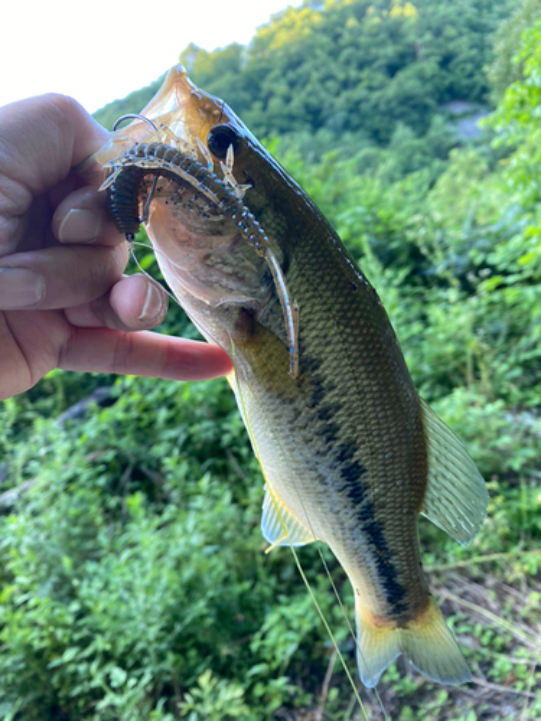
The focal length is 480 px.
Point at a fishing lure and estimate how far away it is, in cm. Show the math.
Location: (192, 199)
Edge pixels: (117, 121), (296, 303)
Size in pixels = sqrt((296 - 117)**2 + (303 - 121)**2) = 255 px
Physical size ~ 10.0 cm
Distance = focal length * physical size / size in pixels = 480 * 10.0 / 255 = 18.8 cm
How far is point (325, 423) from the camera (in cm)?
23.4
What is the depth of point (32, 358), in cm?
28.5
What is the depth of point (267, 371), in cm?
23.5
